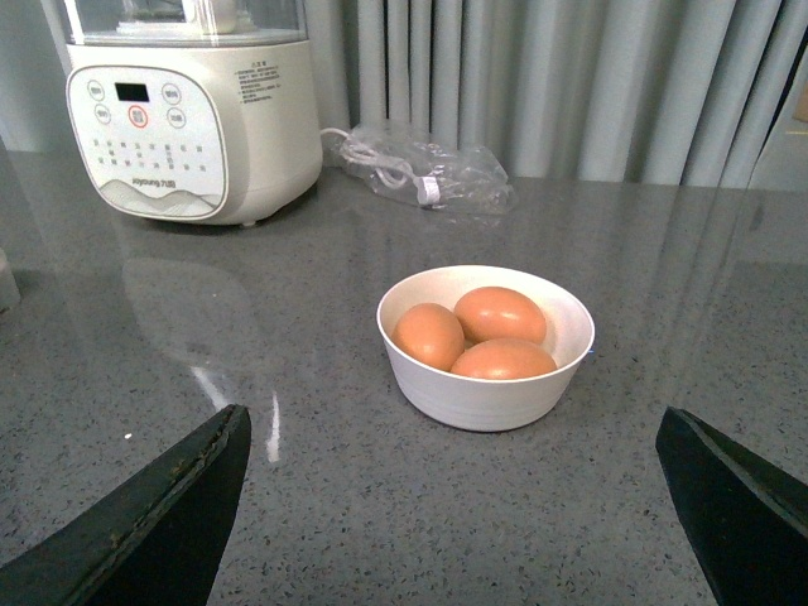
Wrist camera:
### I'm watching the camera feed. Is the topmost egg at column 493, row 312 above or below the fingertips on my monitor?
above

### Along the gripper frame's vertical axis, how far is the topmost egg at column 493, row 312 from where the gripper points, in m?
down 0.079 m

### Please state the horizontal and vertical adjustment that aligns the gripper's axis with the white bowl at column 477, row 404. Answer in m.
right 0.026 m, down 0.089 m

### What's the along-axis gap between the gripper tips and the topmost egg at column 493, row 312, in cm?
~17.8 cm

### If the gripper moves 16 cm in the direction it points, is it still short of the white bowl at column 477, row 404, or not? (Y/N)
N

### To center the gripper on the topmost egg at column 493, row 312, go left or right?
right

